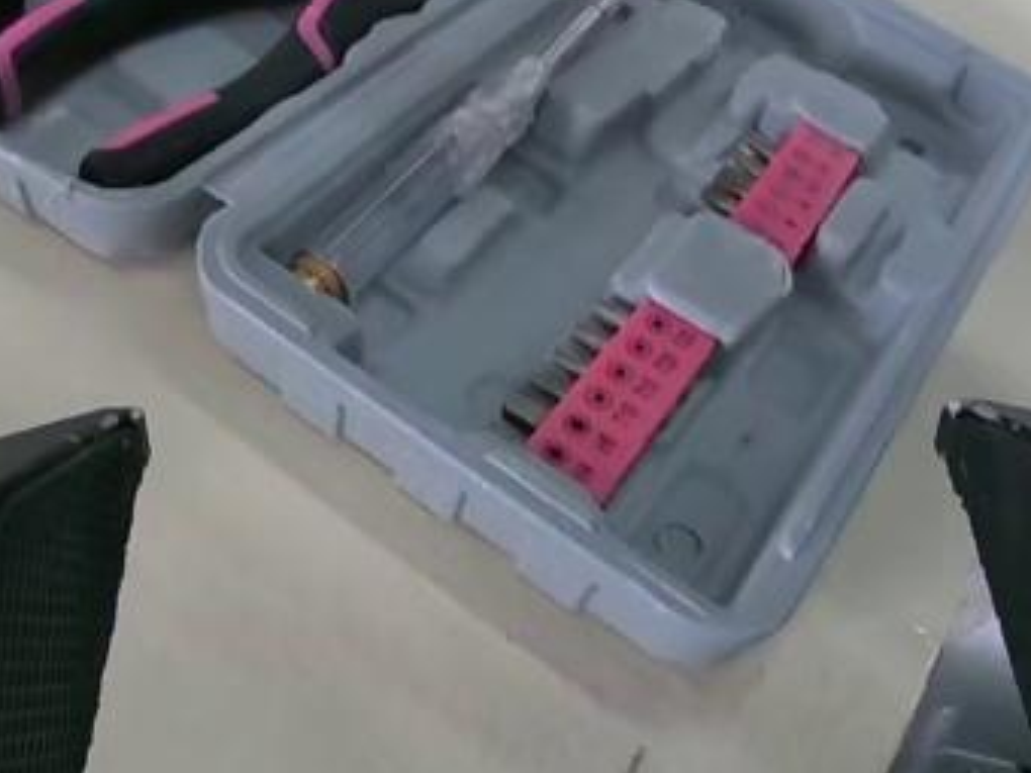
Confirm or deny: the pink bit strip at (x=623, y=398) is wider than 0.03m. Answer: No
